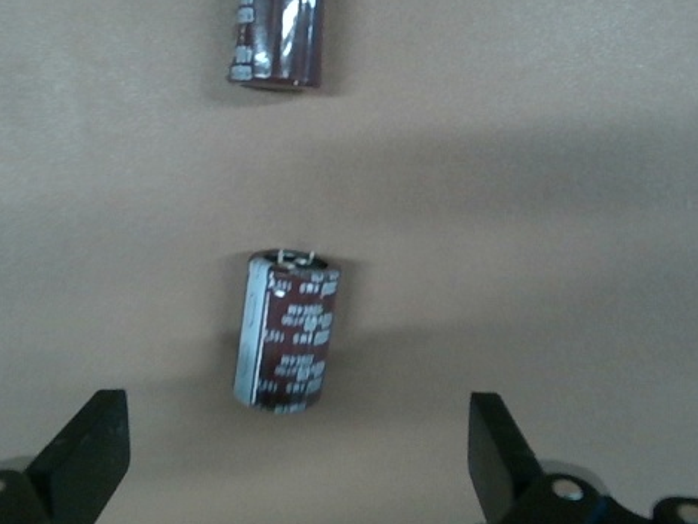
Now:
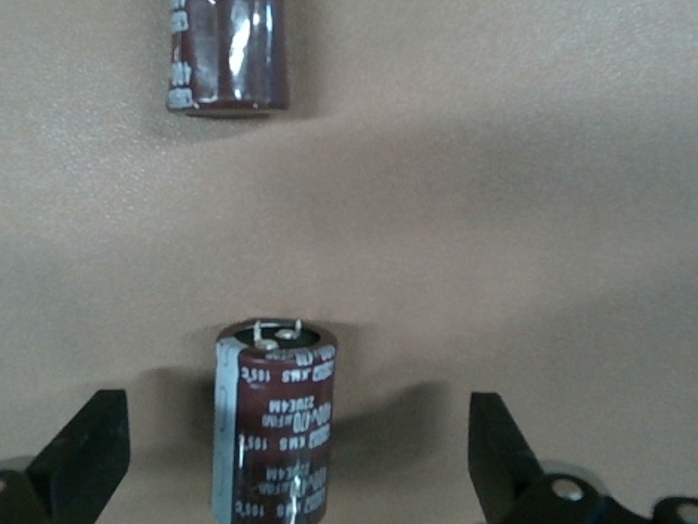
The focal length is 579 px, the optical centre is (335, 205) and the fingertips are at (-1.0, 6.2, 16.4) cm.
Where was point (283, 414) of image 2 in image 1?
[298, 316]
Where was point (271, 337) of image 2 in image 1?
[290, 261]
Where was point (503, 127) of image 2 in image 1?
[483, 116]
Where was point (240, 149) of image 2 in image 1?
[276, 115]
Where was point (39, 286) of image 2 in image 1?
[107, 210]
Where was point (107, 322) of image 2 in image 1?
[159, 243]
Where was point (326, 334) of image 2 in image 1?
[333, 264]
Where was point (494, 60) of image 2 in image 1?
[481, 63]
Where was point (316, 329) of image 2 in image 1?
[325, 260]
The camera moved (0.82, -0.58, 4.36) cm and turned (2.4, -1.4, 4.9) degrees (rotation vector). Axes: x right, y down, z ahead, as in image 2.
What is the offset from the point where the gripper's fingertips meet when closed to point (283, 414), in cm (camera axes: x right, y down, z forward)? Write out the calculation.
Same point in image 1: (298, 316)
Lens distortion: small
Without the rotation = (298, 316) rotated by (-2.4, 1.4, -4.9) degrees = (323, 343)
Disparity in y = 343 - 414 = -71 px
Pixels from centre = 343 - 205 = 138 px
Depth = (focal length × move down - pixels from centre × move ahead) / disparity = (579 × (-0.58) - 138 × 4.36) / (-71) = (-335.82 - 601.68) / (-71) = -937.5 / (-71) = 13.2 cm
Right of the camera = (x - centre x) × depth / focal length = (283 - 335) × 13.2 / 579 = -1.2 cm
Down from the camera = (y - centre y) × depth / focal length = (414 - 205) × 13.2 / 579 = 4.8 cm
Offset = (right, down, depth) - fingertips = (-1.2, 4.8, 13.2) - (-1.0, 6.2, 16.4) = (-0.2, -1.4, -3.2) cm
Between the fingers? maybe
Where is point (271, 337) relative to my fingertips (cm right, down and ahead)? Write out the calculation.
Same point in image 1: (290, 261)
Lens distortion: small
Without the rotation = (290, 261) rotated by (-2.4, 1.4, -4.9) degrees = (310, 289)
Disparity in y = 289 - 337 = -48 px
Pixels from centre = 289 - 205 = 84 px
Depth = (focal length × move down - pixels from centre × move ahead) / disparity = (579 × (-0.58) - 84 × 4.36) / (-48) = (-335.82 - 366.24) / (-48) = -702.06 / (-48) = 14.6 cm
Right of the camera = (x - centre x) × depth / focal length = (271 - 335) × 14.6 / 579 = -1.6 cm
Down from the camera = (y - centre y) × depth / focal length = (337 - 205) × 14.6 / 579 = 3.3 cm
Offset = (right, down, depth) - fingertips = (-1.6, 3.3, 14.6) - (-1.0, 6.2, 16.4) = (-0.6, -2.9, -1.8) cm
Between the fingers? no
